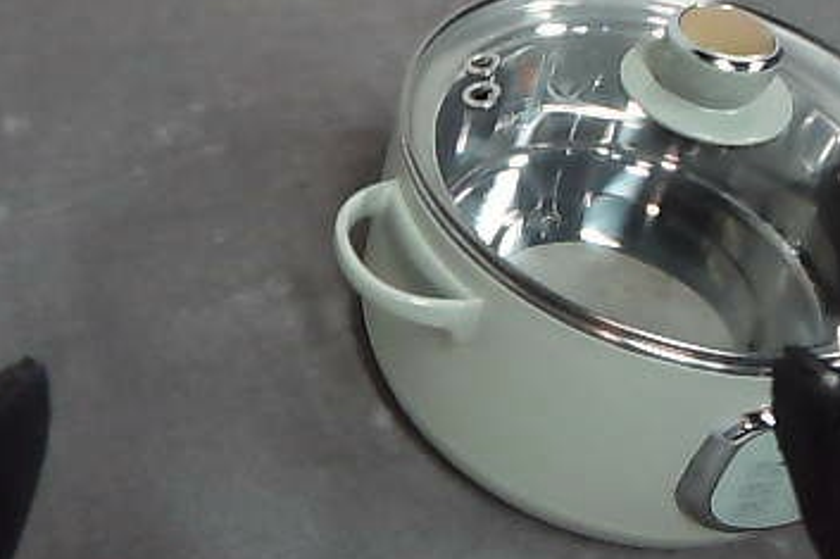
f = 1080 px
**Question:** Compute the up-down displacement of the pot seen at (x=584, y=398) from the gripper's pointing axis in the gripper's frame.
**Answer:** Down by 14.3 centimetres.

**Question:** The pot is to the right of the end effector, true? Reply YES or NO.
**Answer:** YES.

**Question:** What's the distance from my viewpoint to the pot?
**Answer:** 39.2 centimetres.

